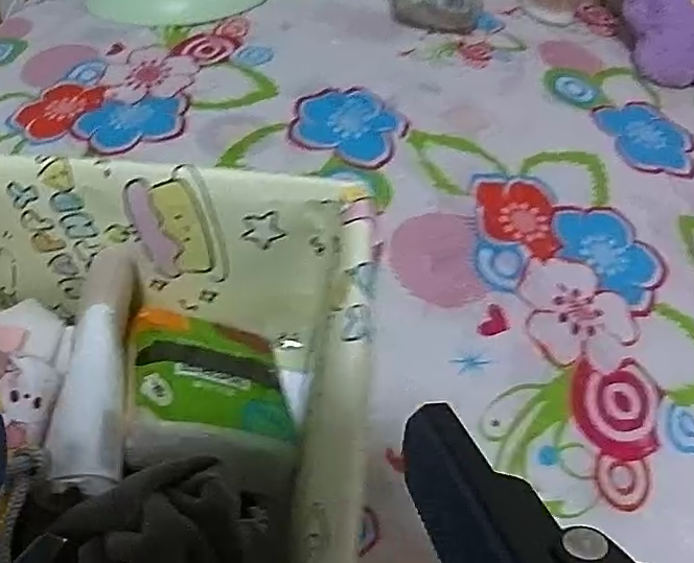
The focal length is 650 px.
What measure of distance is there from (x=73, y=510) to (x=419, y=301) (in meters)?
0.194

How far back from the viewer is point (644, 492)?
245 mm

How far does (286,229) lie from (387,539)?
119mm

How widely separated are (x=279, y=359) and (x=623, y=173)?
0.900ft

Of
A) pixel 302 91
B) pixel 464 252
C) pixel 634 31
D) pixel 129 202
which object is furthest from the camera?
pixel 634 31

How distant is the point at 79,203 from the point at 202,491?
0.111 m

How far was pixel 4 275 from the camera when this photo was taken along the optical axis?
22.7 centimetres

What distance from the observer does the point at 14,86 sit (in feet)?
1.323

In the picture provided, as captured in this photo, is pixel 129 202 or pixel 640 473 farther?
pixel 640 473

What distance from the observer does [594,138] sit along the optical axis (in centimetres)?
41.3

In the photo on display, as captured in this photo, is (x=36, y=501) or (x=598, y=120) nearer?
(x=36, y=501)

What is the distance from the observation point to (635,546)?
0.750 ft

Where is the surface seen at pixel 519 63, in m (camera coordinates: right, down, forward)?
(0.141, -0.165, 0.471)

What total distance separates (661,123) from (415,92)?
0.641ft

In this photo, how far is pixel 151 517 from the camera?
136 mm

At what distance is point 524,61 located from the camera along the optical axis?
474mm

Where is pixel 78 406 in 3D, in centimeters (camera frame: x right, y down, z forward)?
(-7.3, 3.6, 16.6)

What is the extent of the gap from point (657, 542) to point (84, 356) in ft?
0.764

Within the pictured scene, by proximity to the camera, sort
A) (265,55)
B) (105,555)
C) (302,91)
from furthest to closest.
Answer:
(265,55) > (302,91) > (105,555)

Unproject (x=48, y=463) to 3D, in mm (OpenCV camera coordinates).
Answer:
(-78, 50, 155)

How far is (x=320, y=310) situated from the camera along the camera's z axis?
0.218 m

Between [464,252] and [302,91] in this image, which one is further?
[302,91]

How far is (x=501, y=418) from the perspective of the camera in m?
0.265
